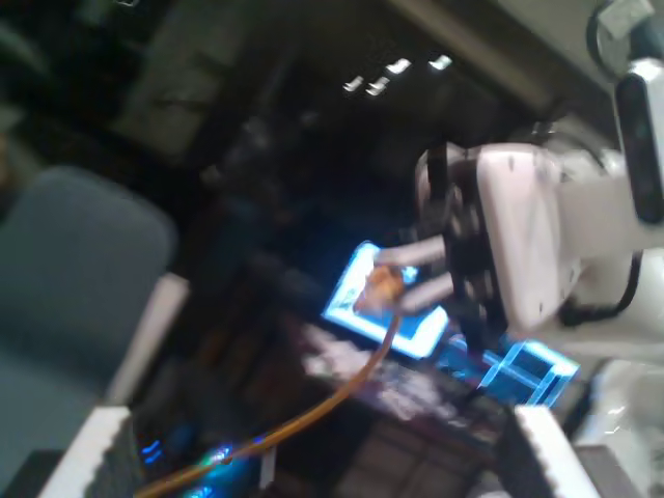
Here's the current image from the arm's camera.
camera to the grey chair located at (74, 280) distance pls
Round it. Approximately 1.5 metres
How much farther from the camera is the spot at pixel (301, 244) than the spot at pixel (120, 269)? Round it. Approximately 1.1 metres
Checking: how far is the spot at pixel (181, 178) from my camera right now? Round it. Approximately 2.5 metres
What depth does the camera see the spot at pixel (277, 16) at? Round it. Approximately 2.3 metres
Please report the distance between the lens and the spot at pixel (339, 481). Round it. Approximately 2.5 metres
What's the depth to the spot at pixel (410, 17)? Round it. Approximately 2.4 metres
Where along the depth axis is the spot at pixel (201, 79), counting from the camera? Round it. Approximately 2.4 metres
